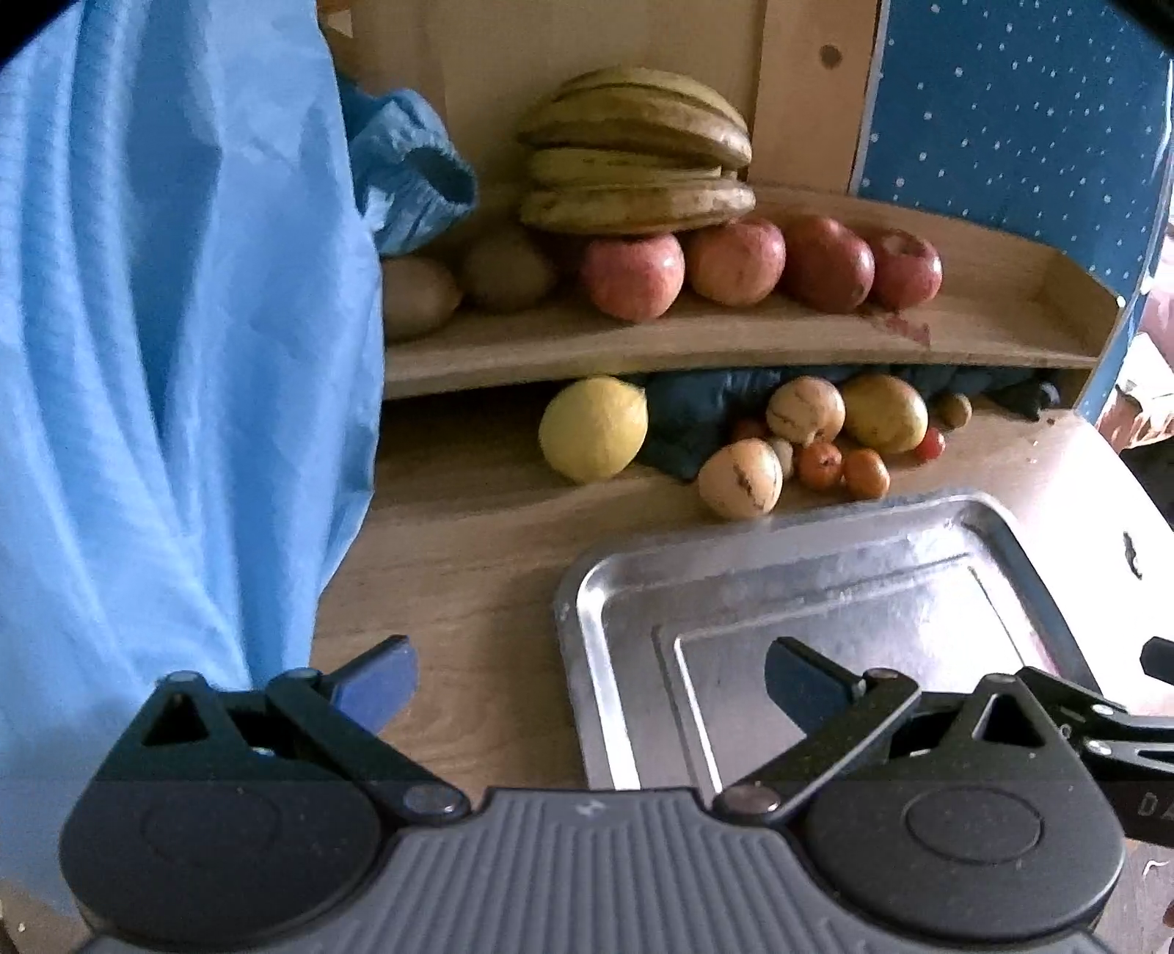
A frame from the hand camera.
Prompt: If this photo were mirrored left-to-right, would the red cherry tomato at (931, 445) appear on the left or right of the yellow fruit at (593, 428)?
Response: Left

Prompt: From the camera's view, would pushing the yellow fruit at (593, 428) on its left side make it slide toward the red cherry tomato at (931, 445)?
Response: Yes

